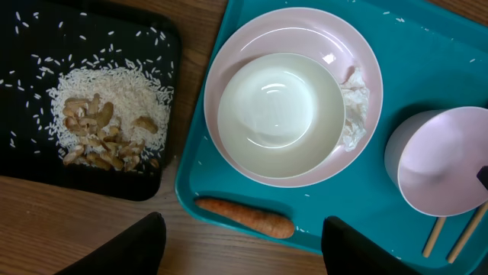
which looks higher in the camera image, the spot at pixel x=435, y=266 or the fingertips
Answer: the fingertips
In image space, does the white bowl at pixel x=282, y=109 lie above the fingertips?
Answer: yes
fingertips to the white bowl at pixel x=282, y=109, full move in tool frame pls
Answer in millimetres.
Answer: right 42 mm, down 20 mm, forward 189 mm
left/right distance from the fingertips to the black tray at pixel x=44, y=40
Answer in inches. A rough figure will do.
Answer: left 8 in
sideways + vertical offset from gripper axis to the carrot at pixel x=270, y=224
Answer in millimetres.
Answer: right 31 mm, down 148 mm
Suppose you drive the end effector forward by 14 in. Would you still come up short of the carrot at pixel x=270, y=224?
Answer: no
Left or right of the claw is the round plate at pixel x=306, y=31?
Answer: right
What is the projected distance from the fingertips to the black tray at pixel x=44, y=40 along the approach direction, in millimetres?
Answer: roughly 201 mm
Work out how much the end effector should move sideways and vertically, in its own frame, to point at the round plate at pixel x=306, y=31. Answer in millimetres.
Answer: right 62 mm, up 59 mm
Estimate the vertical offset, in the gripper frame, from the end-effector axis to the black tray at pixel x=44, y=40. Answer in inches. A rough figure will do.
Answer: up 2 in
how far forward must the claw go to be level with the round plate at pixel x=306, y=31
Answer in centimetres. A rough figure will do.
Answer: roughly 20 cm
